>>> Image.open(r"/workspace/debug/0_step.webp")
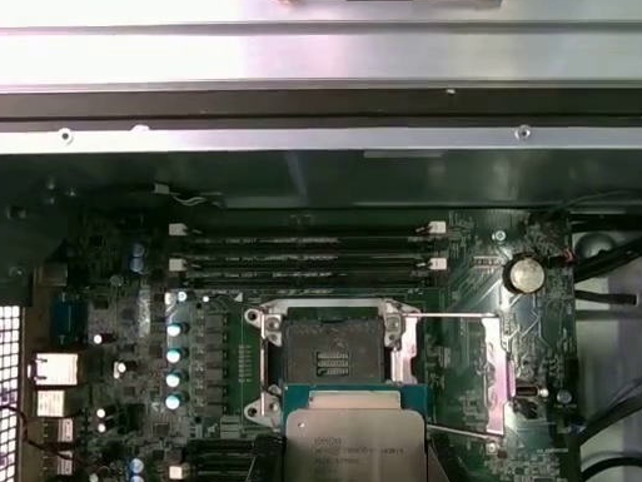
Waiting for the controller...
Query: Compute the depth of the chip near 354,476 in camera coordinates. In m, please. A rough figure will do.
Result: Around 0.15 meters
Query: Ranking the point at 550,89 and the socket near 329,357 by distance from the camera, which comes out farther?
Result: The socket near 329,357
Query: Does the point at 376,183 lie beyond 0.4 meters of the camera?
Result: No
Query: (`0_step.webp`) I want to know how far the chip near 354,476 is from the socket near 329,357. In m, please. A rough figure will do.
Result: Around 0.14 meters
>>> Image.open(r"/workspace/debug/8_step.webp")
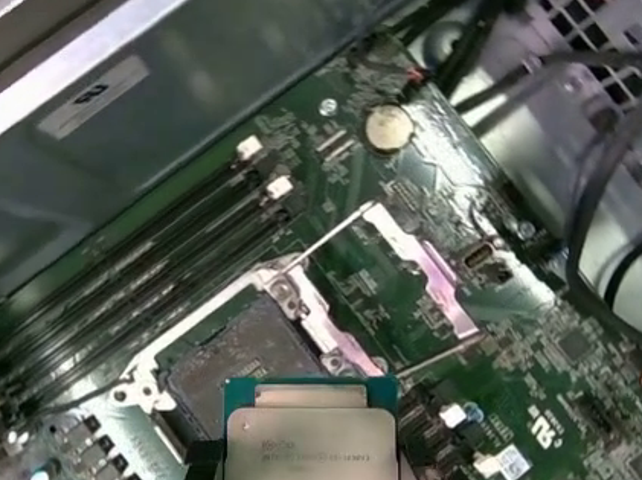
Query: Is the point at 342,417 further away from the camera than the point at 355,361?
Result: No
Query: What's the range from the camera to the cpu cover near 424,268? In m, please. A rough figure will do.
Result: Around 0.27 meters
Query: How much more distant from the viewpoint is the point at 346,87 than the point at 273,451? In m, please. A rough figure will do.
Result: Around 0.12 meters
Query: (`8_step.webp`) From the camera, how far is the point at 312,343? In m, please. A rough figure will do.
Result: Around 0.26 meters
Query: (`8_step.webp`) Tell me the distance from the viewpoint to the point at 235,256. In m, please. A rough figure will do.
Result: Around 0.26 meters
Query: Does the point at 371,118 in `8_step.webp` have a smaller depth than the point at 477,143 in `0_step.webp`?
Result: No
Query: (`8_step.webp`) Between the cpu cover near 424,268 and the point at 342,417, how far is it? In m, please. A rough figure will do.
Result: Around 0.12 meters
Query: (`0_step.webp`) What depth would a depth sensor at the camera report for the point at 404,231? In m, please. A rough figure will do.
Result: Around 0.29 meters
